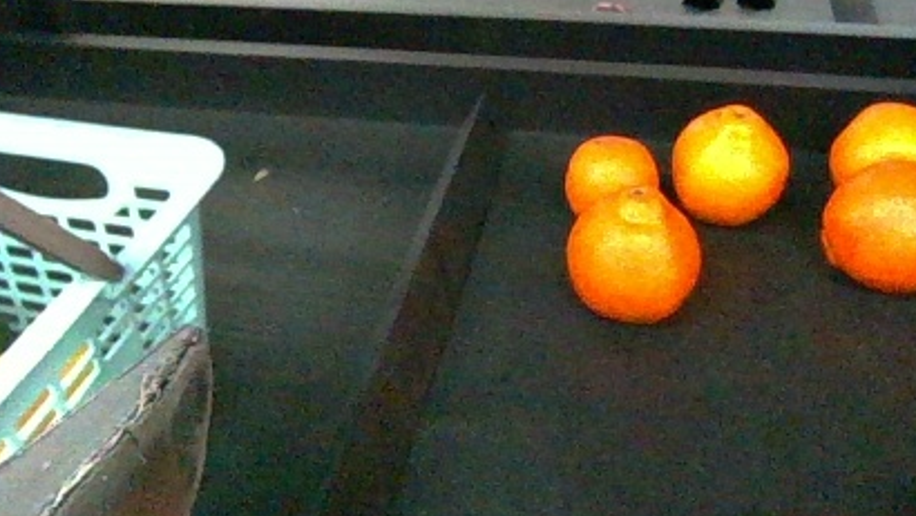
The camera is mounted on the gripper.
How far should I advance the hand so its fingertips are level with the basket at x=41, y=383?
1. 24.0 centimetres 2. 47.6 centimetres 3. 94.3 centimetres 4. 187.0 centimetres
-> 1
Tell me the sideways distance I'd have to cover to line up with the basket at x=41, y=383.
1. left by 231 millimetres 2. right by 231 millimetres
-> 1
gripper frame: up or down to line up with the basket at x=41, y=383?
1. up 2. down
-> 2
